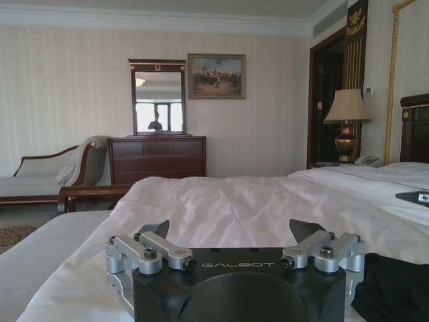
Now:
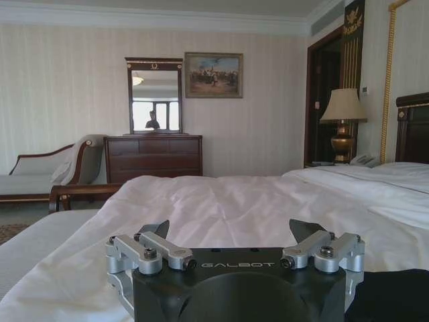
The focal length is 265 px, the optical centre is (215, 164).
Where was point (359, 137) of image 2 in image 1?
[363, 137]
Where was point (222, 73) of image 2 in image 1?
[224, 74]
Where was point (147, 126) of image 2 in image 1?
[149, 127]
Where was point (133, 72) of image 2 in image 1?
[136, 73]
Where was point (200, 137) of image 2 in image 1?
[204, 138]
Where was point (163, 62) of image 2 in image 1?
[166, 64]
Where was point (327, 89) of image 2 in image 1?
[330, 90]
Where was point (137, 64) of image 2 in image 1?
[140, 66]
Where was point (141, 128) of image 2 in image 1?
[143, 129]
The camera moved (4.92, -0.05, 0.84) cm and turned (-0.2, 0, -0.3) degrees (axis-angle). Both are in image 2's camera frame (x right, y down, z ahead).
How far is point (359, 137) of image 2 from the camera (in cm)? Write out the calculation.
Match in image 1: (363, 137)
Lens distortion: small
Without the rotation = (363, 137) rotated by (0.2, 0, 0.3) degrees = (363, 137)
Parallax in x = 363 - 359 = 4 px, too small to triangulate
Depth by eye ≈ 273.6 cm
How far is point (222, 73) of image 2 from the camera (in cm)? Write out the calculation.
Match in image 1: (224, 74)
Lens distortion: small
Without the rotation = (224, 74) rotated by (0.2, 0, 0.3) degrees = (224, 73)
Parallax in x = 224 - 222 = 2 px, too small to triangulate
Depth by eye ≈ 367.1 cm
